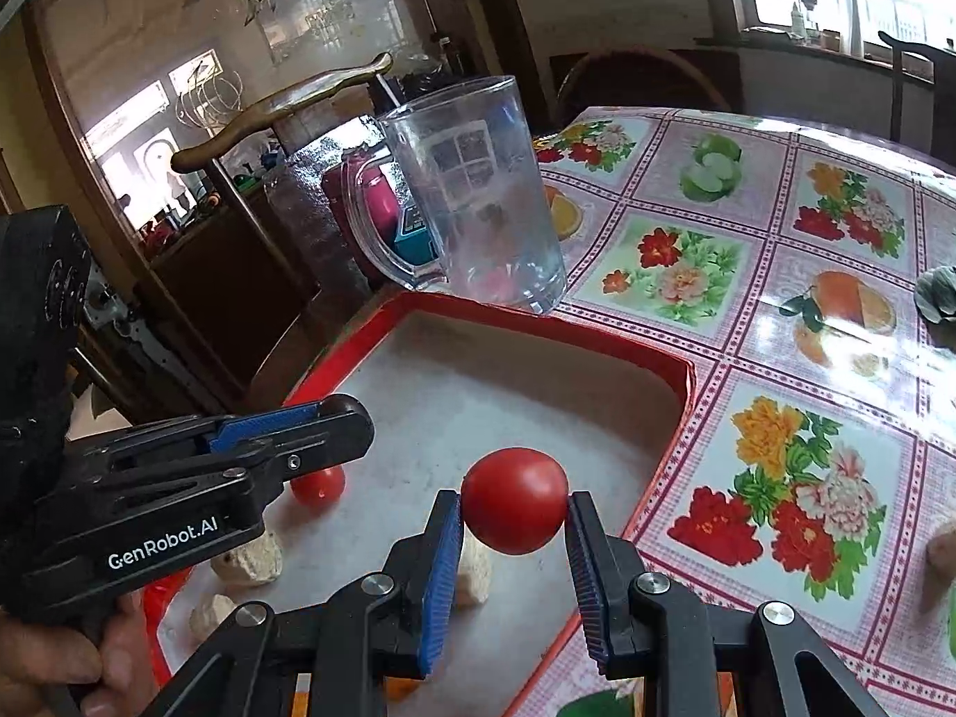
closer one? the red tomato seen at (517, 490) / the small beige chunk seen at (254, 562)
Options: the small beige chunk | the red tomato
the red tomato
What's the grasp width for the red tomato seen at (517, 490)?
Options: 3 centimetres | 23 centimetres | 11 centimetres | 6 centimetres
3 centimetres
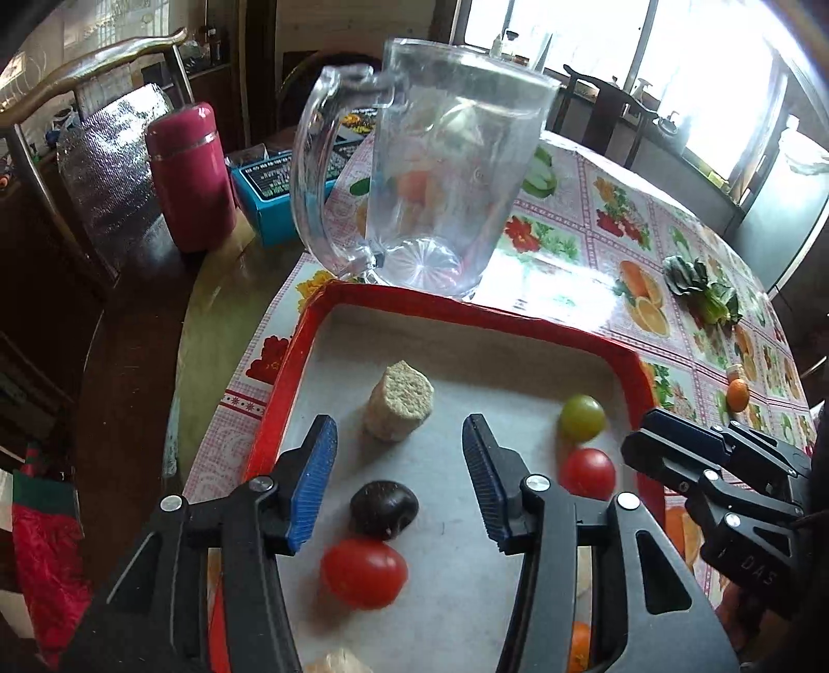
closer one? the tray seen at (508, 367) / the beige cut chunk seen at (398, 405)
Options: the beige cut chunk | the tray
the beige cut chunk
